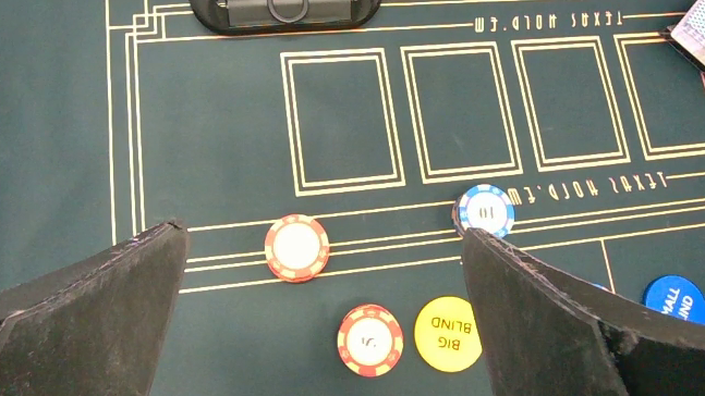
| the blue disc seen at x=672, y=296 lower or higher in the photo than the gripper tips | lower |
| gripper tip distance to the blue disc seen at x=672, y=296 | 32.1 cm |
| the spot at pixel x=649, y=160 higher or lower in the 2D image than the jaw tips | higher |
